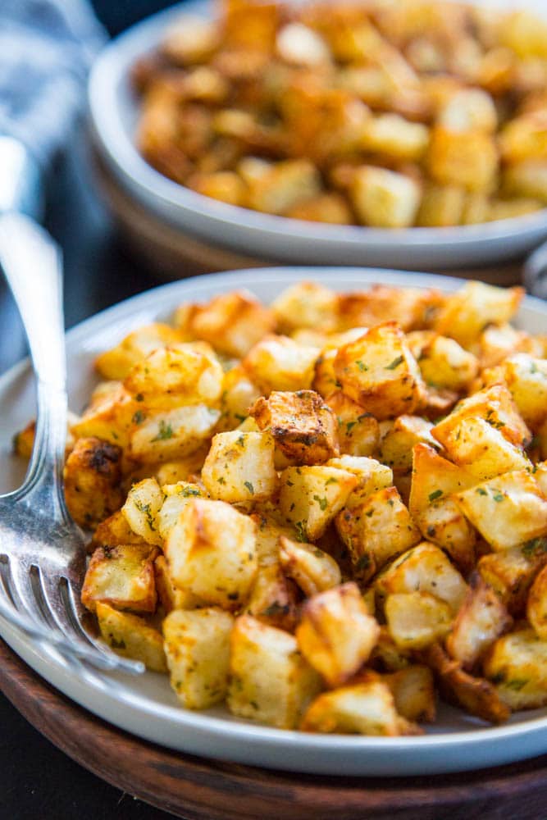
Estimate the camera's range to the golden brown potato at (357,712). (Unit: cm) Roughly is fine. 30 cm
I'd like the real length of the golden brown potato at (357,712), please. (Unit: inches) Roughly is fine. 1 in
